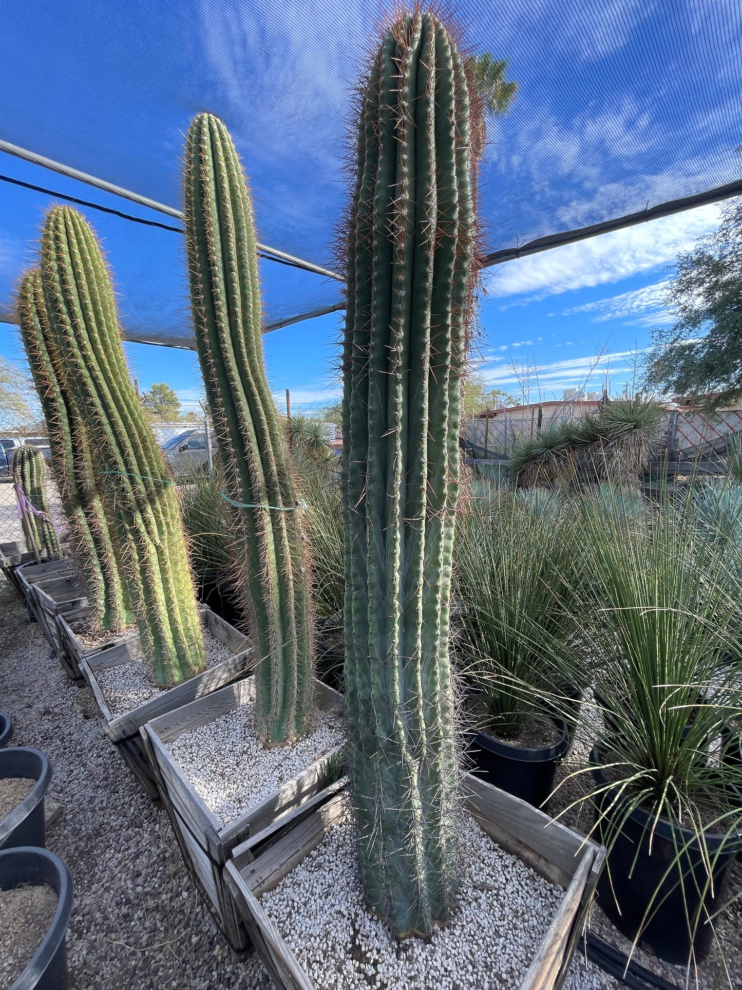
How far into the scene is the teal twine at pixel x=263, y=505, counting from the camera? about 1.670 m
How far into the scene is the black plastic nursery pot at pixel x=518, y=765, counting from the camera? about 1.632 m
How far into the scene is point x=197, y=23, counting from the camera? about 2.025 m
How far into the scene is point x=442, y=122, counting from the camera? about 1.015 m
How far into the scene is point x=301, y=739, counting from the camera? about 1.842 m
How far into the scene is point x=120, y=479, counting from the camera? about 2.026 m
